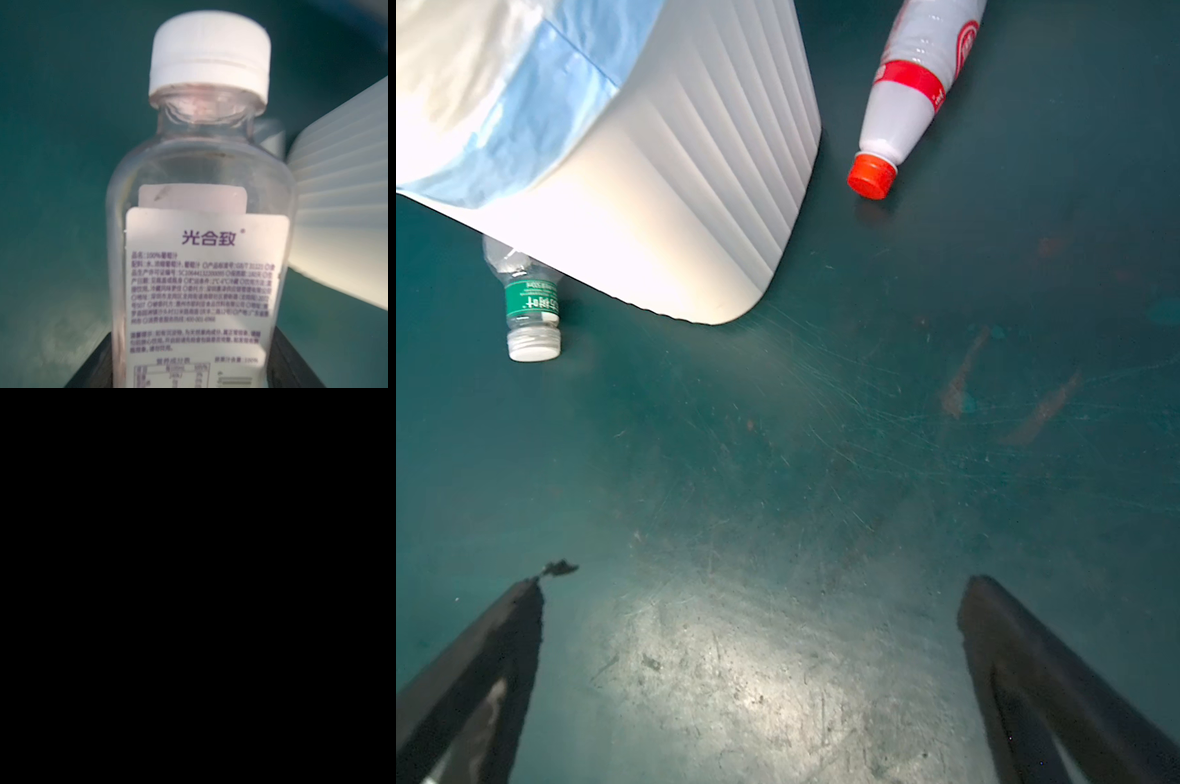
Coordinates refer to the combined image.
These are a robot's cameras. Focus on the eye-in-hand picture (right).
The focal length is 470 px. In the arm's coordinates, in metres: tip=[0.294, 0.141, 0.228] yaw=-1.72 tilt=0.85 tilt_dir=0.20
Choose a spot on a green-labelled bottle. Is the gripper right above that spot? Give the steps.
Green-labelled bottle: at (533, 306)
Going straight down, the gripper lands at: (869, 535)
Gap right in the image ≈ -0.252 m
Gap up in the image ≈ 0.165 m
Image right, in the arm's axes = (cos(yaw), sin(yaw)) = (cos(-1.72), sin(-1.72)) = (-0.149, -0.989)
Image up, in the arm's axes = (-sin(yaw), cos(yaw)) = (0.989, -0.149)
Move = gap right × image right + gap up × image up = -0.252 × (-0.149, -0.989) + 0.165 × (0.989, -0.149) = (0.201, 0.225) m
Goal = tip + move = (0.294, 0.141) + (0.201, 0.225) = (0.495, 0.366) m
Distance to move = √(0.201² + 0.225²) = 0.302 m
Lined up (within 0.02 m)? 0.302 ≥ 0.02, so no
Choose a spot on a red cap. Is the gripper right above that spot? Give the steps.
Red cap: at (871, 177)
Going straight down, the gripper lands at: (869, 535)
Gap right in the image ≈ 0.026 m
Gap up in the image ≈ 0.213 m
Image right, in the arm's axes = (cos(yaw), sin(yaw)) = (cos(-1.72), sin(-1.72)) = (-0.149, -0.989)
Image up, in the arm's axes = (-sin(yaw), cos(yaw)) = (0.989, -0.149)
Move = gap right × image right + gap up × image up = 0.026 × (-0.149, -0.989) + 0.213 × (0.989, -0.149) = (0.207, -0.057) m
Goal = tip + move = (0.294, 0.141) + (0.207, -0.057) = (0.501, 0.084) m
Distance to move = √(0.207² + (-0.057)²) = 0.215 m
Lined up (within 0.02 m)? 0.215 ≥ 0.02, so no
